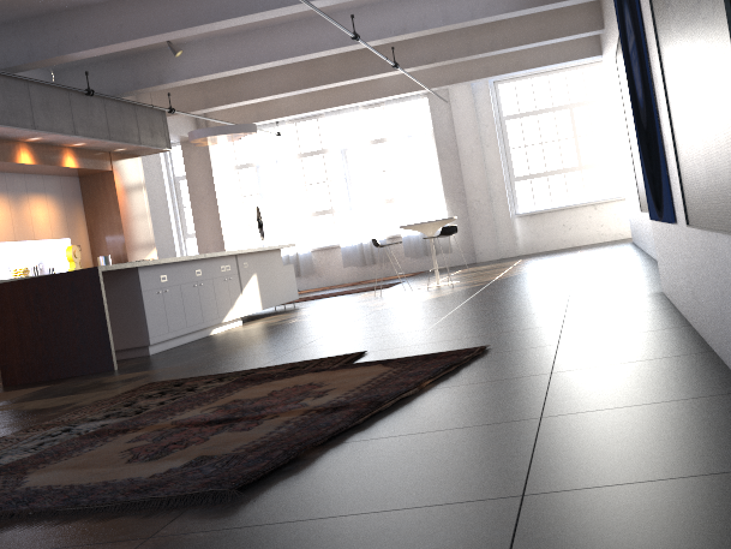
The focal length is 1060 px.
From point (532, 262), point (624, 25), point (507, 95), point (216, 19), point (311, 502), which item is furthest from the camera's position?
point (507, 95)

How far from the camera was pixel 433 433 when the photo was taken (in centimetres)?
405

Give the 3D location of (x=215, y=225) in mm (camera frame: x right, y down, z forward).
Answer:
(-2950, -971, 20895)

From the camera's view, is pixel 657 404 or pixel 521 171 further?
pixel 521 171

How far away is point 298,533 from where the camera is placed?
9.54ft

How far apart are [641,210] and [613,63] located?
2406mm

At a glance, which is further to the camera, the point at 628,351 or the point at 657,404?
the point at 628,351

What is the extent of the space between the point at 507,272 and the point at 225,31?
215 inches

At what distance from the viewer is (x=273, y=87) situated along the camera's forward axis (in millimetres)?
17643

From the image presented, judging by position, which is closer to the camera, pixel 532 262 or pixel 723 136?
pixel 723 136

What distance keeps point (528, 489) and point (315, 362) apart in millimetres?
4358

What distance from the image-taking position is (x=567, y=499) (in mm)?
2803

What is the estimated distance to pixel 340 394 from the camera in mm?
5317

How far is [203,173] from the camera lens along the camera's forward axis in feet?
68.5

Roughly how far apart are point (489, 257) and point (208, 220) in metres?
5.98

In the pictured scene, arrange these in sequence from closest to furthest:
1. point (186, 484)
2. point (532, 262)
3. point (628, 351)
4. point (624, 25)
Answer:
1. point (186, 484)
2. point (628, 351)
3. point (624, 25)
4. point (532, 262)

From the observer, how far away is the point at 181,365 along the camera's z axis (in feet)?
29.5

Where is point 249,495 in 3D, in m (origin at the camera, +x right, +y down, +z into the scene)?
(-0.38, 0.72, 3.50)

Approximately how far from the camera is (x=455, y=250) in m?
22.8

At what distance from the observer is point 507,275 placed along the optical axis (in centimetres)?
1501

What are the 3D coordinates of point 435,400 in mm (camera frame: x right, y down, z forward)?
(316, 569, 4823)

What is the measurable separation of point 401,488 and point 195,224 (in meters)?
18.1

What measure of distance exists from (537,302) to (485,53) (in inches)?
330
